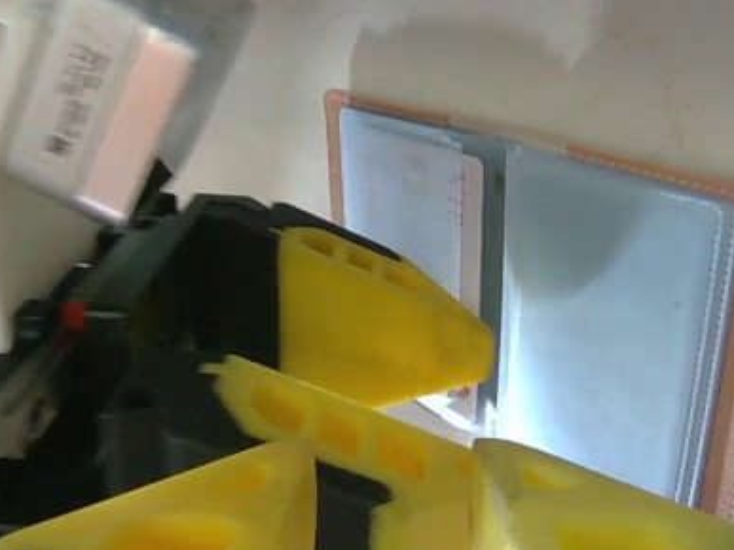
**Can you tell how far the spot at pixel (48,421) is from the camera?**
13.7 cm

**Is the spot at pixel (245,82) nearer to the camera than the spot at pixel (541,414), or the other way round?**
the spot at pixel (541,414)

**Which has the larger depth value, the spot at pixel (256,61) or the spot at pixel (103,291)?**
the spot at pixel (256,61)

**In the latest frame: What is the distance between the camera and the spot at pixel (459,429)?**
24.9 cm

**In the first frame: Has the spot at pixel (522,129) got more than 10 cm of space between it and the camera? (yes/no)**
yes

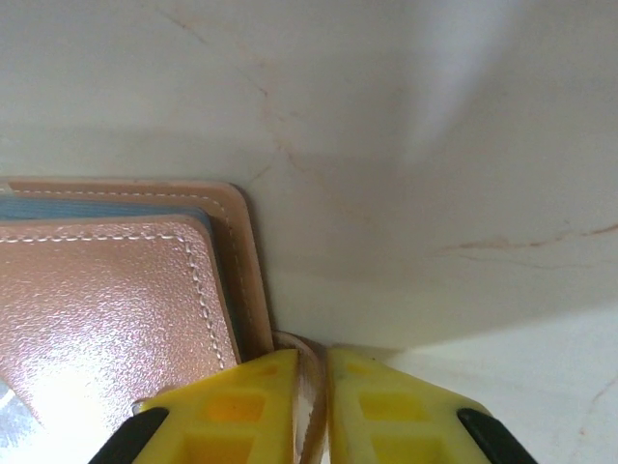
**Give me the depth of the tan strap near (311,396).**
9.0 cm

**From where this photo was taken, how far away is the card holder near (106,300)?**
7.8 cm

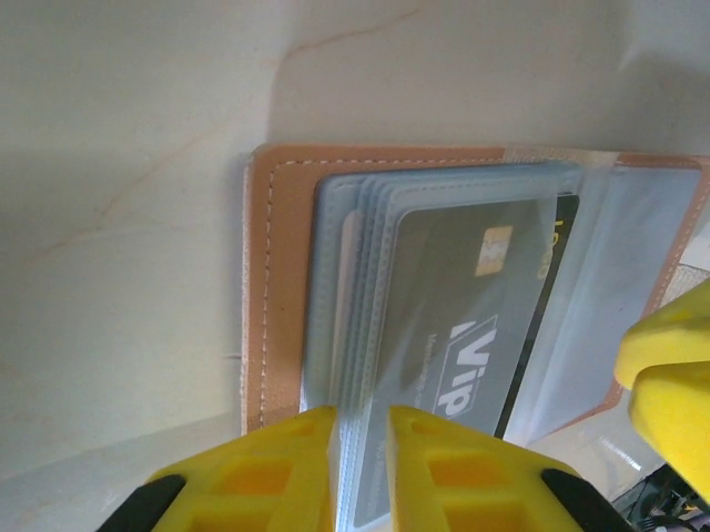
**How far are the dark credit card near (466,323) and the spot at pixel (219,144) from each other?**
6.6 cm

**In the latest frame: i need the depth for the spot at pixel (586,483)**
6.2 cm

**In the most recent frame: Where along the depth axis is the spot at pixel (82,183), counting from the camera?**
6.1 cm

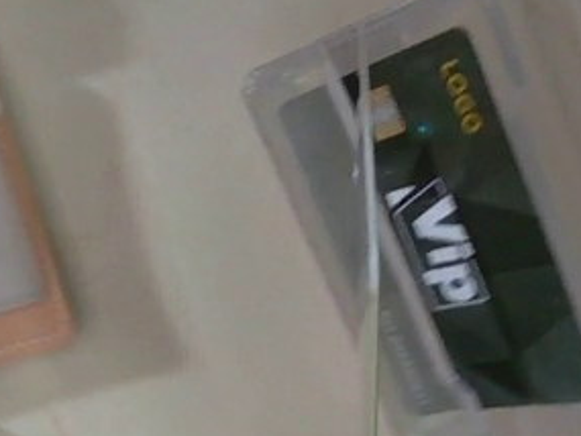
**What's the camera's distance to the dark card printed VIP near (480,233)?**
16.7 cm

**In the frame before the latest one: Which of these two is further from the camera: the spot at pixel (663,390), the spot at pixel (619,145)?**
the spot at pixel (619,145)

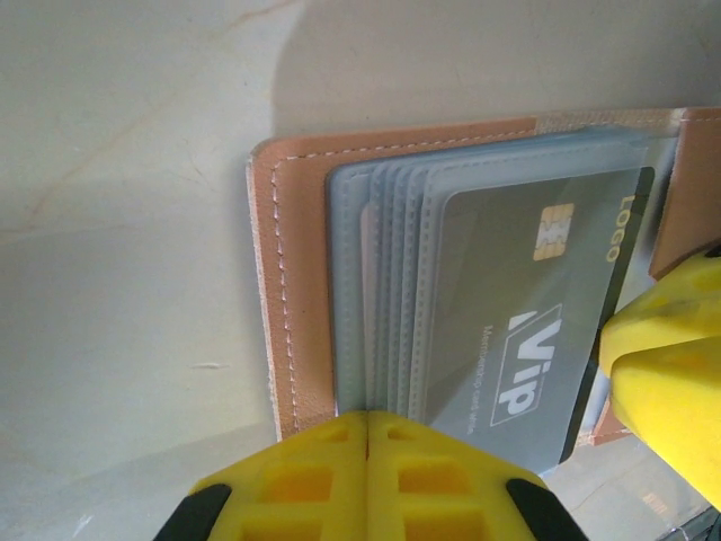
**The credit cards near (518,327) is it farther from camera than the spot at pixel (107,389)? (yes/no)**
yes

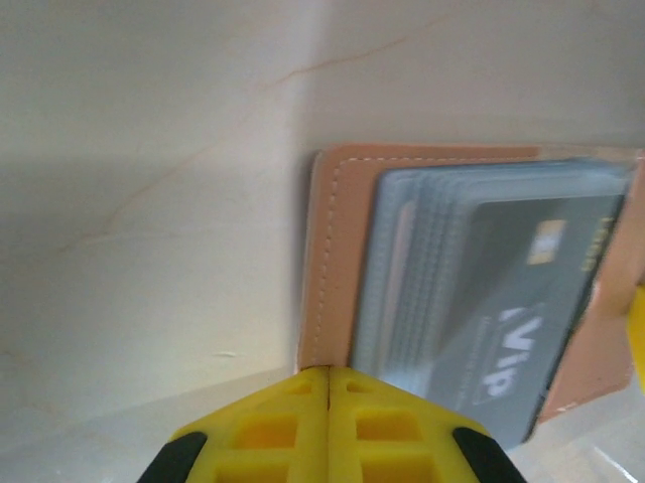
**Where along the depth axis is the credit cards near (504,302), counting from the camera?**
10.4 cm

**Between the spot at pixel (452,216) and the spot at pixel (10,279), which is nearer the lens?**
the spot at pixel (10,279)

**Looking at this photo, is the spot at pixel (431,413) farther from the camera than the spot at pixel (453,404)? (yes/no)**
no

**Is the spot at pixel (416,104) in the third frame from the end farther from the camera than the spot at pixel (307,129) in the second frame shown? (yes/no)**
yes

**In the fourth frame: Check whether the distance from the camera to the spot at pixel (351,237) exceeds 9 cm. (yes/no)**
yes

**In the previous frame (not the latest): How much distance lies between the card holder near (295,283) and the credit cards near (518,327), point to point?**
5.0 cm

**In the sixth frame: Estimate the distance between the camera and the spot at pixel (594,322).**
14.4 cm

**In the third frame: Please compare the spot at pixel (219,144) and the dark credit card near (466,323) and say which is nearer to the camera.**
the spot at pixel (219,144)

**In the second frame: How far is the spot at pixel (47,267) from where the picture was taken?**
7.5 cm

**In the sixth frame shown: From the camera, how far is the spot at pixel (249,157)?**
7.0 cm

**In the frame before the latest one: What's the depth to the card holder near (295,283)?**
7.6 cm

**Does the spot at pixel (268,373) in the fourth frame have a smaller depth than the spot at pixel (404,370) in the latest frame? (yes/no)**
no

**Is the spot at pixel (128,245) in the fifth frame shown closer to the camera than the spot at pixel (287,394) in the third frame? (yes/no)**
yes

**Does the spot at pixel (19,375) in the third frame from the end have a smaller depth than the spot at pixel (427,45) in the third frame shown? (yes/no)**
no

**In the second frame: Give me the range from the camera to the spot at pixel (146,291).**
7.5 cm

